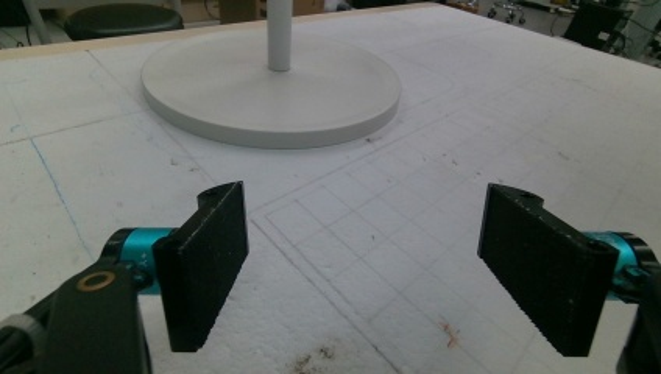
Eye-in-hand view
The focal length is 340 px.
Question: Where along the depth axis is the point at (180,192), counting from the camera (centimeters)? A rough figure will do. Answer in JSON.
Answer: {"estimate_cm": 18}

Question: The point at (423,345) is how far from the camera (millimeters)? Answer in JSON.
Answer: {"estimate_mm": 127}

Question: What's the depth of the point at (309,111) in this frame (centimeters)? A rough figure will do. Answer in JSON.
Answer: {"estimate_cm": 24}

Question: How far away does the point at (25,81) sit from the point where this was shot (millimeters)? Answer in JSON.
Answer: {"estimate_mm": 247}

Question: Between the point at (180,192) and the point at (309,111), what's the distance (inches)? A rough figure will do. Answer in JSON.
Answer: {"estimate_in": 4}

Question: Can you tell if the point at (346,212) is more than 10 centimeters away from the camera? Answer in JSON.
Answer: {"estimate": true}

